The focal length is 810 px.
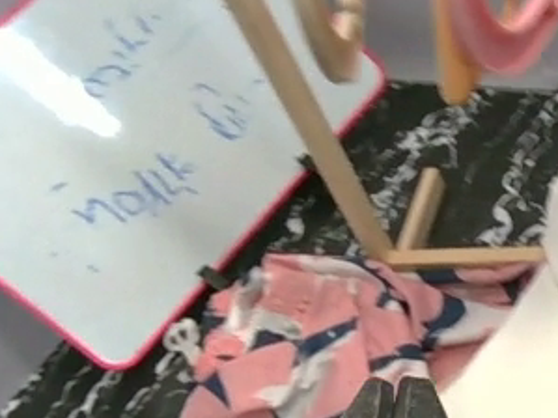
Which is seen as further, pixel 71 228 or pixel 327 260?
pixel 71 228

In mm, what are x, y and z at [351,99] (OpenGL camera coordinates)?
(80, 114, -870)

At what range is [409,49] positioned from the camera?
943mm

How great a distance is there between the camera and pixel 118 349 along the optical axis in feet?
2.545

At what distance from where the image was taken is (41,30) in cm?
82.5

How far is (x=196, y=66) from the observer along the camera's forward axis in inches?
33.29

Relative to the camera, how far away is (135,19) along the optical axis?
2.769ft

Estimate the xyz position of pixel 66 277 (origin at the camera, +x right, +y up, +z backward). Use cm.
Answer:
(-18.8, -6.4, -78.2)

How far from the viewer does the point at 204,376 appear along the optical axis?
64.9 centimetres

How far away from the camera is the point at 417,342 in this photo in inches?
24.19

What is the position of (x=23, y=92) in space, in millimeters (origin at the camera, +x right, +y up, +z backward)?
(-226, 103, -810)

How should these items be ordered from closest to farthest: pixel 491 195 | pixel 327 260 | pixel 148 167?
pixel 327 260 → pixel 491 195 → pixel 148 167

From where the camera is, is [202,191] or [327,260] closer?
[327,260]

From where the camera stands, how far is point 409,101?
0.916 meters

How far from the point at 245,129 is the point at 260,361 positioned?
284 millimetres

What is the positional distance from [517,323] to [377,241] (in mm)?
157

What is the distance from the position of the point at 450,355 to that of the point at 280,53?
0.843ft

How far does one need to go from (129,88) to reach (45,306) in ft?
0.723

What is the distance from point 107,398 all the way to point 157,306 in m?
0.097

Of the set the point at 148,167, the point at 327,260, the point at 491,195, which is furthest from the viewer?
the point at 148,167

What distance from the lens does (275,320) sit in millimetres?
660

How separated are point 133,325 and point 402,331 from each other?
28.0cm
